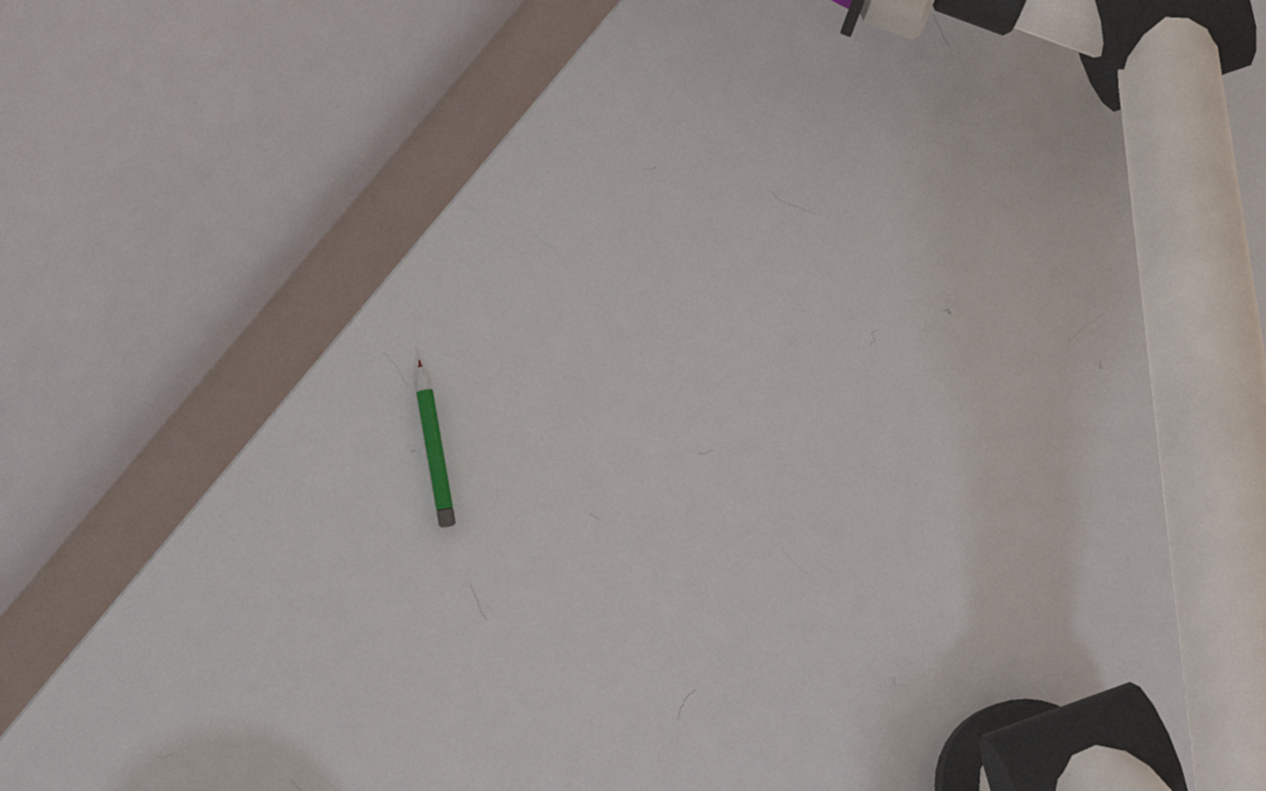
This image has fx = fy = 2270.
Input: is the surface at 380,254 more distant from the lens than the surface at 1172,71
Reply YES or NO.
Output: YES
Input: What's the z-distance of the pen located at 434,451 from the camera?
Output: 116.3 cm
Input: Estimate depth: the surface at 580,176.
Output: 120.0 cm
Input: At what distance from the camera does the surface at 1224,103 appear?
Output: 108.1 cm
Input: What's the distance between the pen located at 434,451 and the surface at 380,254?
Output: 23.1 cm
